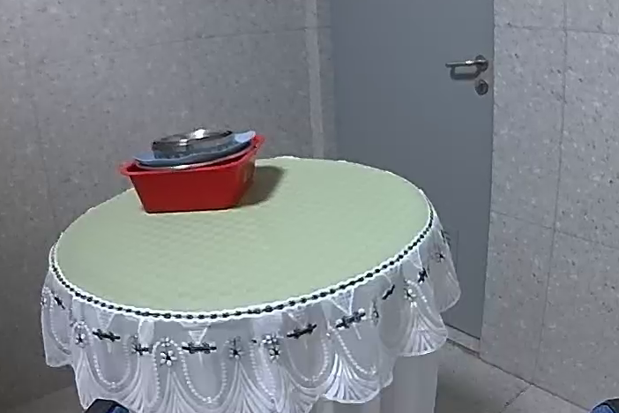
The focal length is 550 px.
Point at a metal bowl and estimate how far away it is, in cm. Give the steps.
Position in the image: (184, 145)
Endpoints: (153, 153), (233, 133)
Size in the image = sqrt((233 - 153)^2 + (153 - 133)^2) = 82 px
Actual size: about 14.8 cm
Depth = focal length * actual size / size in the image = 550 * 14.8 / 82 = 99.3 cm
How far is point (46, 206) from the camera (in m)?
1.728
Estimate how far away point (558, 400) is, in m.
1.804
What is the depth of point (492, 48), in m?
1.676
